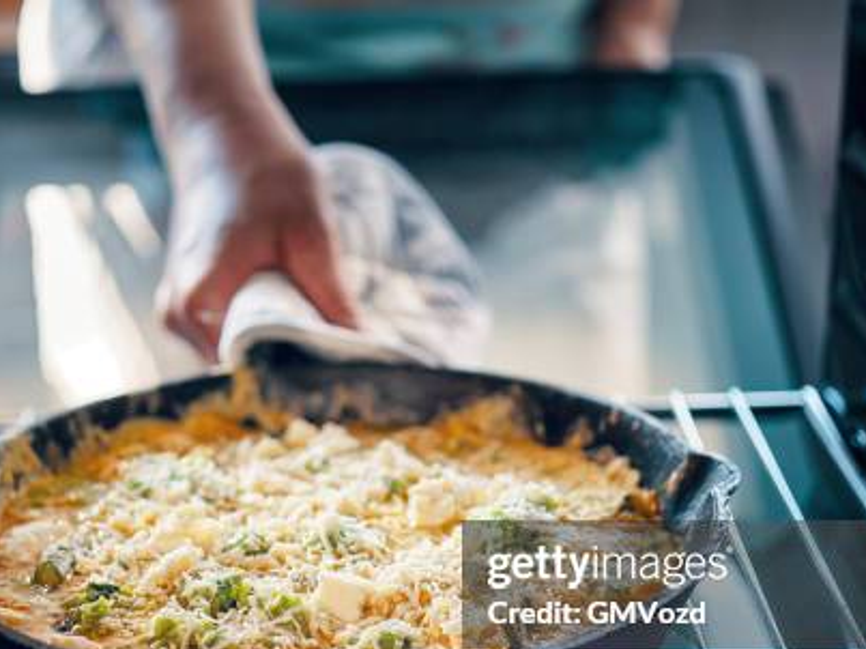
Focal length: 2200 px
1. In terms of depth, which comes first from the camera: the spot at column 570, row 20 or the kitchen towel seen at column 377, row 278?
kitchen towel seen at column 377, row 278
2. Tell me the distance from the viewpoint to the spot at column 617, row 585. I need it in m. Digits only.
0.829
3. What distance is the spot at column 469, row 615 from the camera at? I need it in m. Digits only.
0.811
